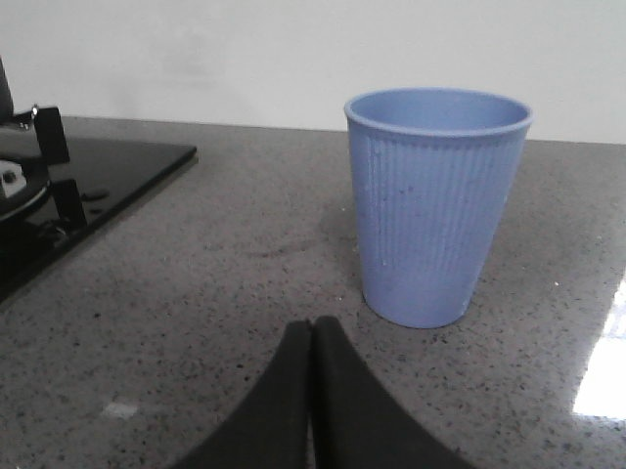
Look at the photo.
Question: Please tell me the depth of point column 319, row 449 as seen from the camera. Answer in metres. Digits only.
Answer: 0.083

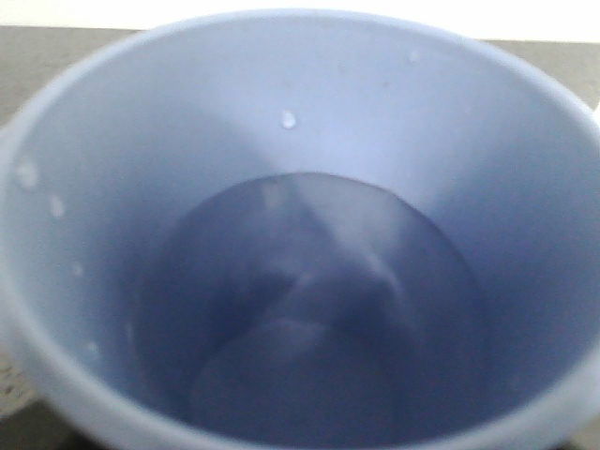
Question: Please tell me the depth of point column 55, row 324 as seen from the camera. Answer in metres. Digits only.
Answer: 0.063

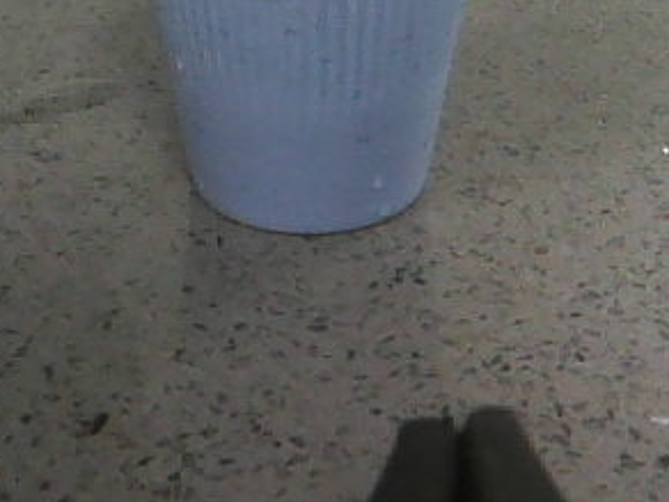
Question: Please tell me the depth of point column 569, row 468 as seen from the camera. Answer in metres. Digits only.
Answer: 0.195

